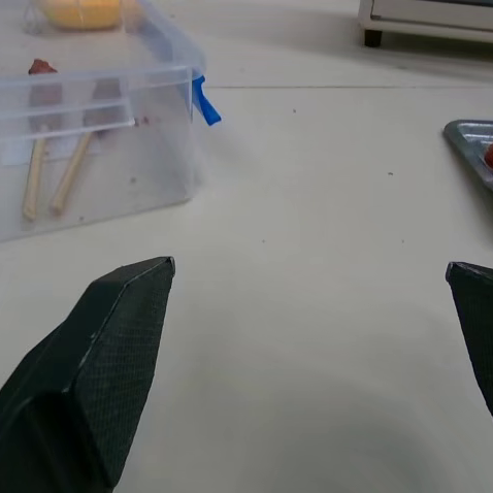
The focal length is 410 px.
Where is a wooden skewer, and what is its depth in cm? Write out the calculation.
Pixel: (58, 203)
Edge pixels: (54, 214), (85, 133)
Span in pixels = √((85 − 54)² + (214 − 133)²) = 87 px
Physical span ≈ 3.9 cm
Distance = focal length × physical span ÷ span in pixels = 410 × 3.9 ÷ 87 = 18.4 cm
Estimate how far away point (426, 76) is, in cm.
35.5
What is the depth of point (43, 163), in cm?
17.1
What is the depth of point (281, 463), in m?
0.10
